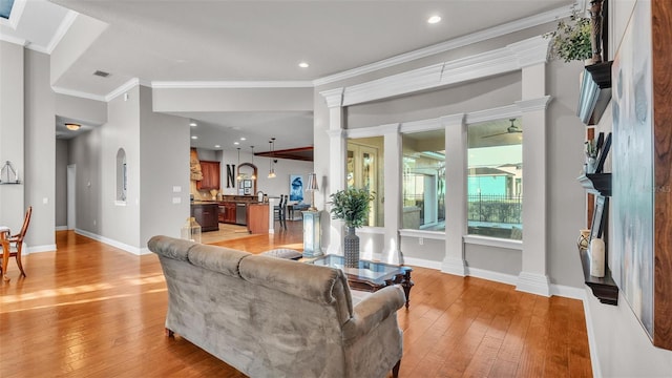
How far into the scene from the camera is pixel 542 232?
3779 millimetres

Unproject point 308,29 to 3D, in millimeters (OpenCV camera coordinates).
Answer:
(-363, -2075, 4145)

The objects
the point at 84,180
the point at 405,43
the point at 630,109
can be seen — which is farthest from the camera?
the point at 84,180

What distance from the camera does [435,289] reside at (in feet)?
13.0

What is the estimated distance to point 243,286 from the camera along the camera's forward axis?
77.1 inches

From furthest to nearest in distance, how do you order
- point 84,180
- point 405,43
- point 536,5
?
point 84,180
point 405,43
point 536,5

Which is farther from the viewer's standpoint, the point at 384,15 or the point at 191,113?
the point at 191,113

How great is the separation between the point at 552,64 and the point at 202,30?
4.38 m

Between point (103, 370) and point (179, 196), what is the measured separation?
495 centimetres

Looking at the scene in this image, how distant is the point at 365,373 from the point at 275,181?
13.5 metres

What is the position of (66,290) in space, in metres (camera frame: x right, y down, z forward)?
(-3.35, 1.26, 3.95)

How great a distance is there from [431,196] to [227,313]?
12.8 feet

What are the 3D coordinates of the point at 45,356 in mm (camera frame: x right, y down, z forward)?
(-2219, 1280, 2428)

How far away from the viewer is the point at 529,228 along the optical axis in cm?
388

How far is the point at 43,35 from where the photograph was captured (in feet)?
18.4

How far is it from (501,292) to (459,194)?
1.40 metres

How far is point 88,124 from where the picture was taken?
7.29 meters

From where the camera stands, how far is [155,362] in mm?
2334

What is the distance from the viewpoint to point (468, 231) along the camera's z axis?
181 inches

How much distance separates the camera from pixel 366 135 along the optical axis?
18.4 ft

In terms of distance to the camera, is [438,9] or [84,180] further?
[84,180]

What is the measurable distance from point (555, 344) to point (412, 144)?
3430 mm

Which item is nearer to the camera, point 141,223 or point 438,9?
point 438,9
